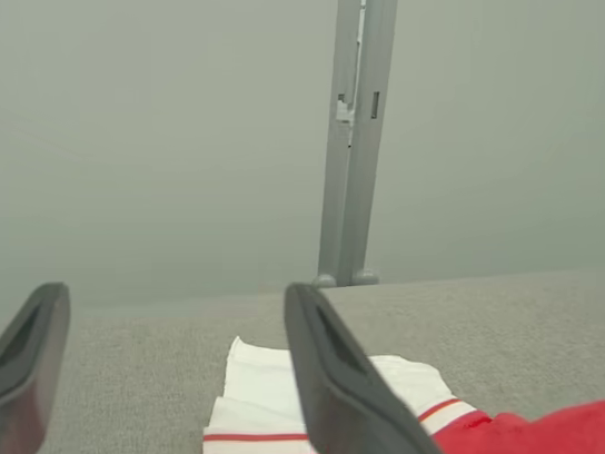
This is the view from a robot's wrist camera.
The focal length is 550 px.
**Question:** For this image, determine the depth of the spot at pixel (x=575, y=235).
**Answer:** 976 mm

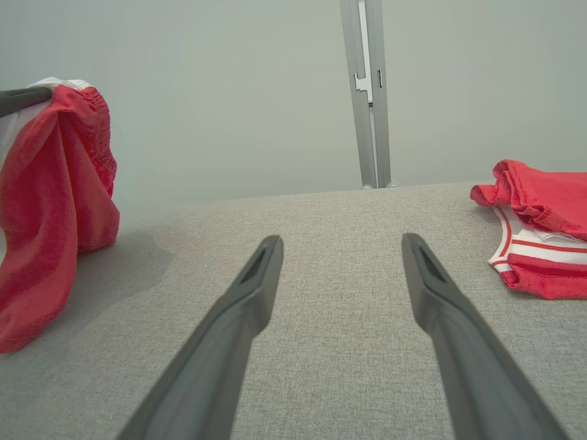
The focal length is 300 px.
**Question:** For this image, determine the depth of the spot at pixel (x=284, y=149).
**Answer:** 767 mm

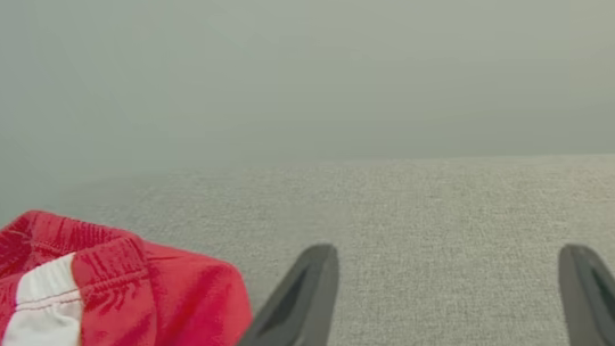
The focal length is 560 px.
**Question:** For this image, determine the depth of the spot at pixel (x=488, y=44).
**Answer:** 634 mm

